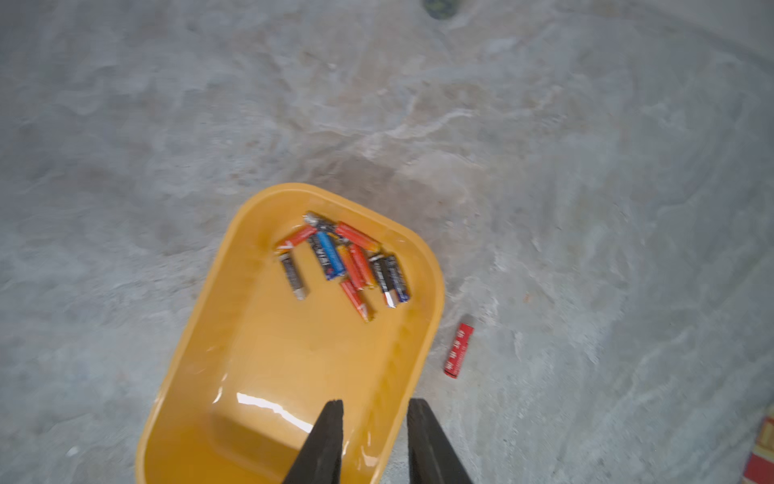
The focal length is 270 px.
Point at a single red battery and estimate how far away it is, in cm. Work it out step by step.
Pixel: (458, 350)
Opposite edges: (449, 376), (467, 323)
Size in the image = √((467 − 449)² + (376 − 323)²) = 56 px
True size ≈ 5.0 cm
Distance from the camera = focal length × true size ÷ size in the image = 270 × 5.0 ÷ 56 = 24.1 cm
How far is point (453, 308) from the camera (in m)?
0.268
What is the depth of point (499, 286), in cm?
27.1
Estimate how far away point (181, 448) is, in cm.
23.6
